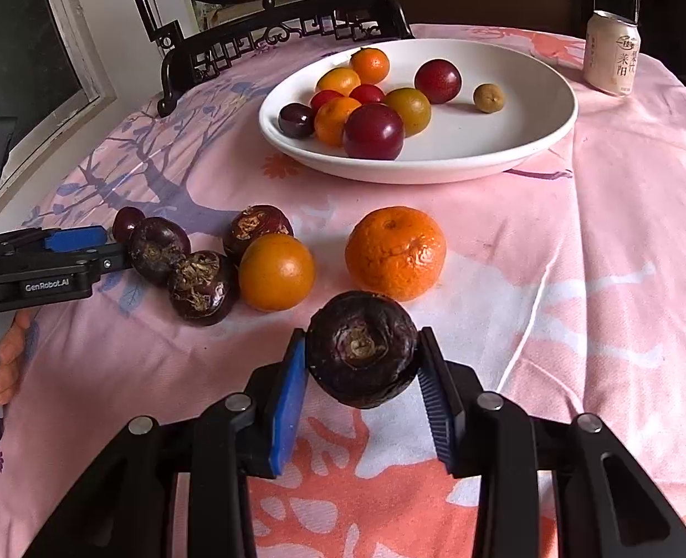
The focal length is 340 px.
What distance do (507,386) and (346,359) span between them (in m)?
0.069

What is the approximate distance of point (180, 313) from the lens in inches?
6.44

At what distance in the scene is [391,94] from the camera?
0.207 metres

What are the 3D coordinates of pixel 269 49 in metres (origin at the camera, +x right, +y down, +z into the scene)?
(-0.134, -0.390, 0.484)

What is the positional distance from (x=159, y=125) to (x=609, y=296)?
0.533 meters

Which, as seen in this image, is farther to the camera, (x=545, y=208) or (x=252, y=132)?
(x=252, y=132)

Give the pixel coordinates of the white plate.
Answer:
[548,133]

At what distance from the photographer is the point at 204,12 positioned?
3.626 ft

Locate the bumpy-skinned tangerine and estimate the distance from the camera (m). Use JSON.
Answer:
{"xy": [395, 253], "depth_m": 0.138}

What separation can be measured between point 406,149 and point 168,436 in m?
0.215

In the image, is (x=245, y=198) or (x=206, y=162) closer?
(x=245, y=198)

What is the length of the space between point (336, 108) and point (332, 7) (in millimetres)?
306

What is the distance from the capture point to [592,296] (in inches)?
5.16

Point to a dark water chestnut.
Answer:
[362,347]

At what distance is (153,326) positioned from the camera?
178 mm

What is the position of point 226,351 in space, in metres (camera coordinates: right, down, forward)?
(-0.058, 0.036, 0.160)

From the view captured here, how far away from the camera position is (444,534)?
93mm

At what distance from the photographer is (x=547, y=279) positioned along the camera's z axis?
143 mm

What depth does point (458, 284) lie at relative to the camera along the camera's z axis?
15.5 centimetres

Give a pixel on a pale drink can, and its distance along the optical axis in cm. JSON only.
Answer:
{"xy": [614, 56], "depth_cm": 20.5}

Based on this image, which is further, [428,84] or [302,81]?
[302,81]
